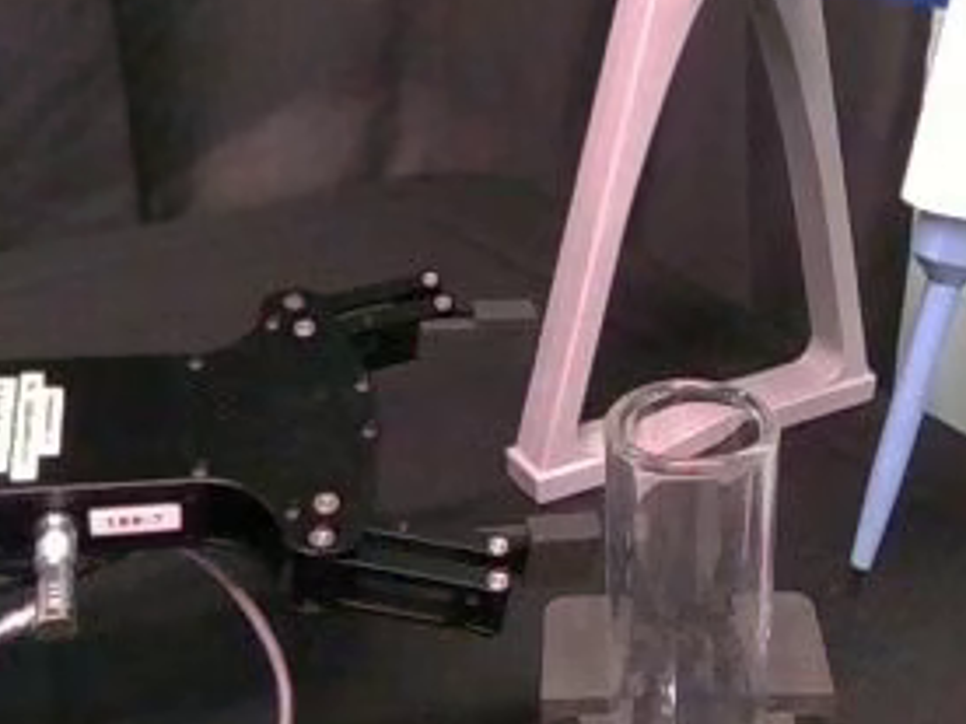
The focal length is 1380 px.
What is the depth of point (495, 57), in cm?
84.2
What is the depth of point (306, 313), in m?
0.379
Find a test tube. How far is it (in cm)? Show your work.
Position in the image: (666, 652)
Edges: (614, 650), (764, 650)
Size in pixels = 764 - 614 = 150 px
True size: about 1.5 cm
Distance = focal length * true size / size in pixels = 1380 * 1.5 / 150 = 13.8 cm
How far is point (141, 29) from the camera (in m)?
0.735
